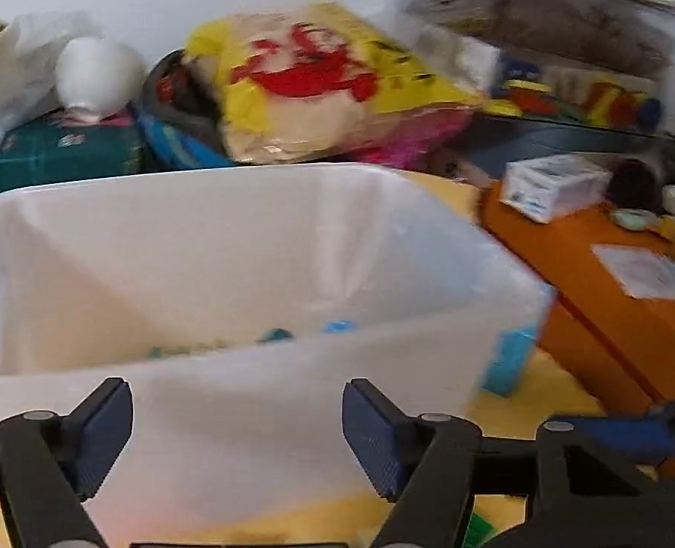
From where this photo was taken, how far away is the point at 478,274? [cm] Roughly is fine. About 31 centimetres
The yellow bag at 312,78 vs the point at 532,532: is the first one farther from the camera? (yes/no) Yes
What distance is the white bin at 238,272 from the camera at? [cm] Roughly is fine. About 38 centimetres
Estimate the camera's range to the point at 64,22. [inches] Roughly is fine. About 19 inches
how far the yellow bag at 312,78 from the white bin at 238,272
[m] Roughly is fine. About 0.20 metres
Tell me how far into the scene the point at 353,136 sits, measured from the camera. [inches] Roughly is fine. About 20 inches
